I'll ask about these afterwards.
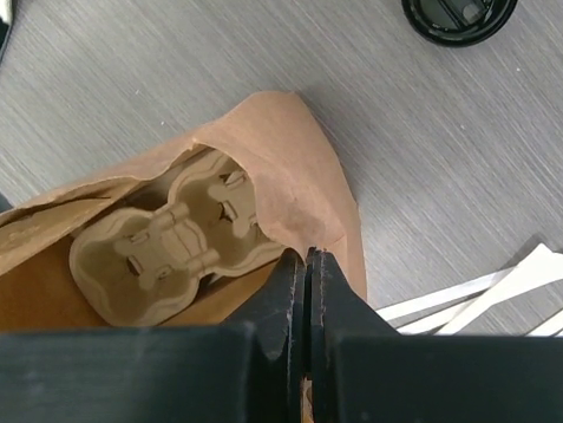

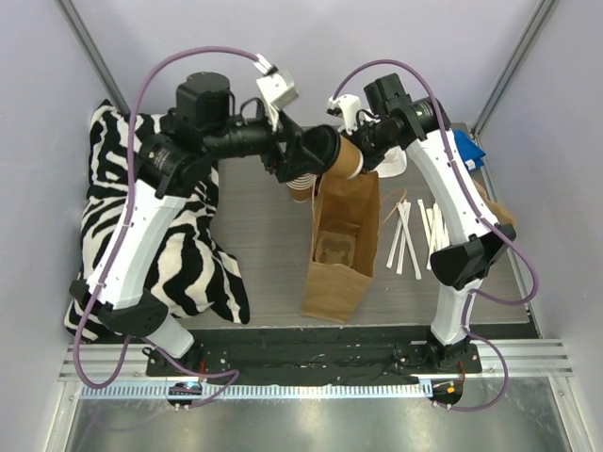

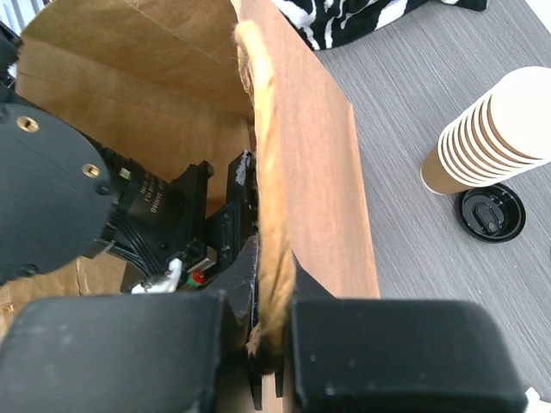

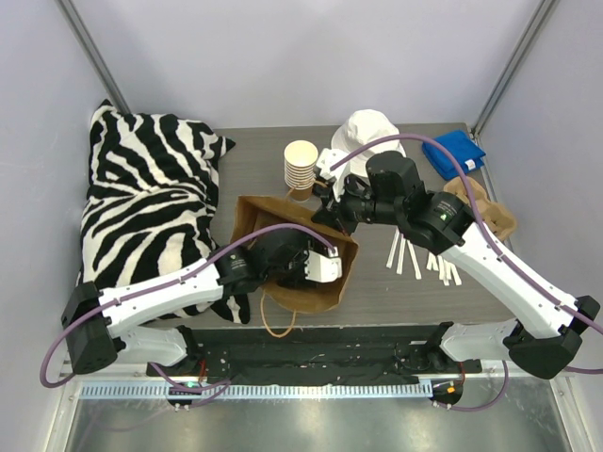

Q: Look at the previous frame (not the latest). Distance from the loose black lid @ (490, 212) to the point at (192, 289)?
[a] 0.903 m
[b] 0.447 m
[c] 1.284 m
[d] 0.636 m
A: b
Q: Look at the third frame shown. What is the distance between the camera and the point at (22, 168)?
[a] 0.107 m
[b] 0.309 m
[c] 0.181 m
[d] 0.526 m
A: a
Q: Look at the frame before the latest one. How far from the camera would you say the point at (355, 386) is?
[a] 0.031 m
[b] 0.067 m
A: a
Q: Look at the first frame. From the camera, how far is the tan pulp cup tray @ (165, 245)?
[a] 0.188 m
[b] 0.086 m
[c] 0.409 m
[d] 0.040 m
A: c
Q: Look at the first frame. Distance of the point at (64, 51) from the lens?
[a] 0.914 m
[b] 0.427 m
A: b
